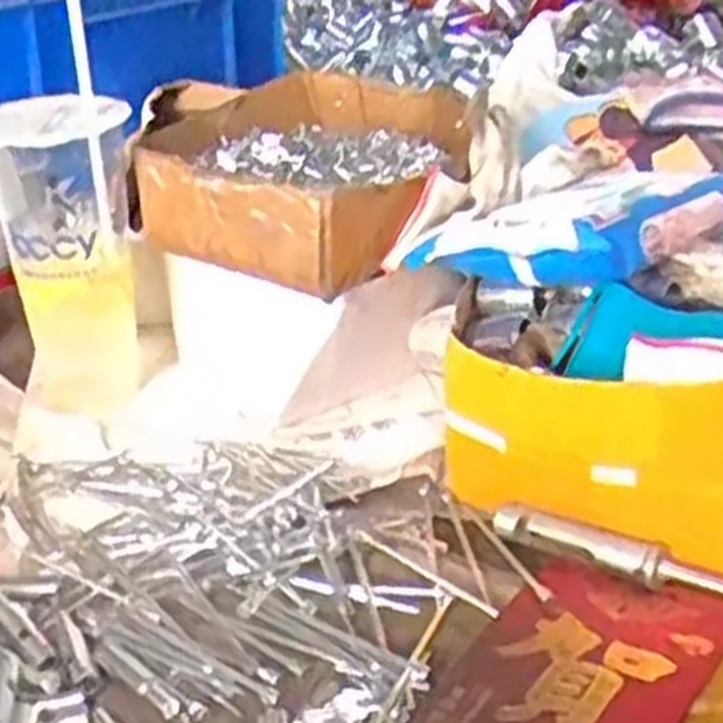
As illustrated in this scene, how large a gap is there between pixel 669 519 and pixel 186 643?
0.215 m

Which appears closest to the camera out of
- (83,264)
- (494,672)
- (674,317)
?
(494,672)

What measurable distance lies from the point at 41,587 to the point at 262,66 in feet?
1.688

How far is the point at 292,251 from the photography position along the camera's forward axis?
1.854 feet

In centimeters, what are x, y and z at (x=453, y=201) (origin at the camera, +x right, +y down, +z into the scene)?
(4.9, -8.5, 57.8)

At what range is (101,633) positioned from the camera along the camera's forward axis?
1.595ft

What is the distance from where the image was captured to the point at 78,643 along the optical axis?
482 mm

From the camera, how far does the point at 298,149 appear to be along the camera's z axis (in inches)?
27.75

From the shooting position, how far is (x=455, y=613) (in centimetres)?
48.0

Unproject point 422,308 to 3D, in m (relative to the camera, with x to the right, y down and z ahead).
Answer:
(0.035, -0.030, 0.628)

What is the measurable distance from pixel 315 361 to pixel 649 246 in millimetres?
197

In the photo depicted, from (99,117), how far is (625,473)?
1.114 feet

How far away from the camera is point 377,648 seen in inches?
18.33

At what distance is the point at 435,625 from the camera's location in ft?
1.563

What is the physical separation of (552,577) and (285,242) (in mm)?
212

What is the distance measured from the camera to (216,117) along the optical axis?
69.0 centimetres

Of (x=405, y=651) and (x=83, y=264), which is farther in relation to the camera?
(x=83, y=264)

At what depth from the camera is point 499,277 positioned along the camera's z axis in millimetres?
552

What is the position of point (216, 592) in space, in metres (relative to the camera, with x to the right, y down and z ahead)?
(-0.066, 0.104, 0.502)

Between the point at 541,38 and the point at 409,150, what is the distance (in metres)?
0.139

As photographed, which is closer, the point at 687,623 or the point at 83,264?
the point at 687,623

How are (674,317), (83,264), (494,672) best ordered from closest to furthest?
(494,672) < (674,317) < (83,264)

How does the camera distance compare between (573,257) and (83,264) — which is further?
(83,264)
